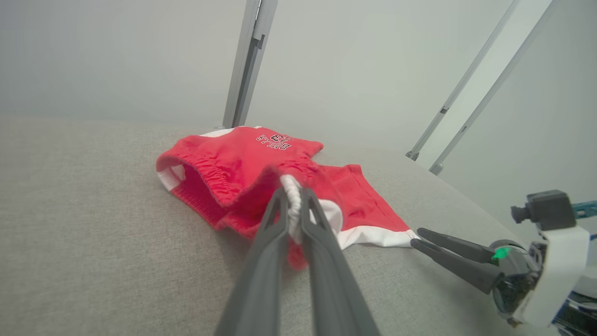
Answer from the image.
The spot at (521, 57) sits 90.4 cm from the camera.
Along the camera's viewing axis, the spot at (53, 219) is 15.2 cm out.
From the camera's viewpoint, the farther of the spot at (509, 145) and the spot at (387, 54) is the spot at (509, 145).
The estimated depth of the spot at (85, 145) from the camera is 22.7 cm.
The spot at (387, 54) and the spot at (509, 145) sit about 68.3 cm from each other.
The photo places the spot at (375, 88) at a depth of 85.2 cm.
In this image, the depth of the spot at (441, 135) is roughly 117.1 cm.
